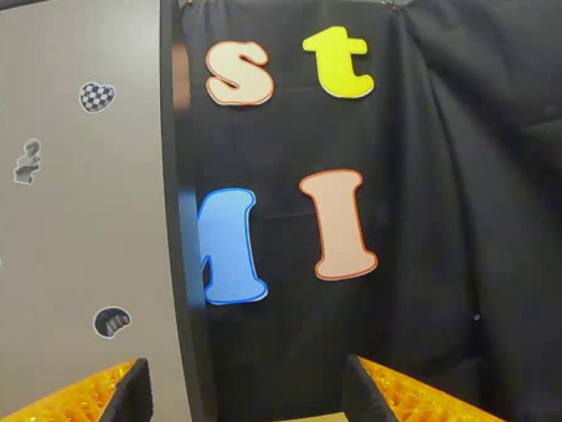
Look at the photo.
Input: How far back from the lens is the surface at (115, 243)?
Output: The distance between the lens and the surface at (115, 243) is 18.3 inches.
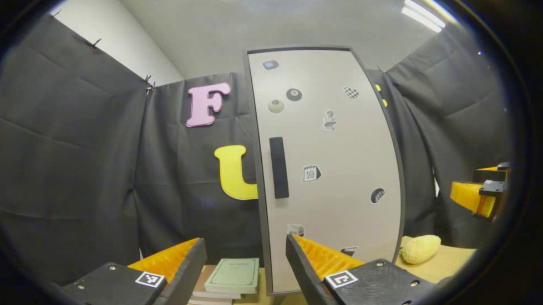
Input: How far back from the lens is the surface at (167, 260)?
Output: The distance between the lens and the surface at (167, 260) is 3.3 inches.
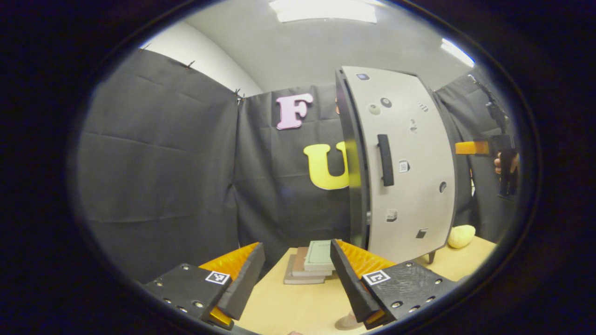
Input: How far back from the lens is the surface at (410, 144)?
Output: The distance between the lens and the surface at (410, 144) is 15.2 inches.
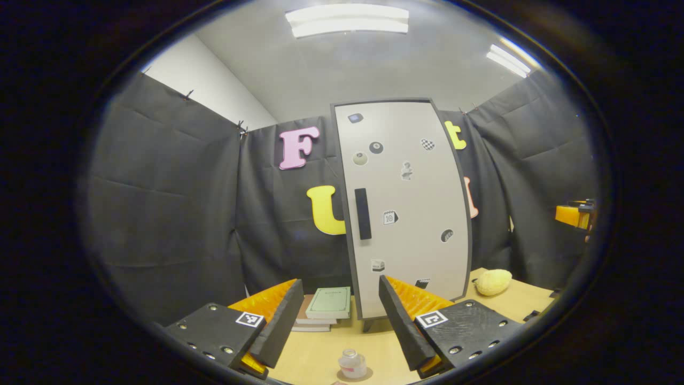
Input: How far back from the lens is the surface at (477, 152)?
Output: The distance between the lens and the surface at (477, 152) is 41.2 inches.
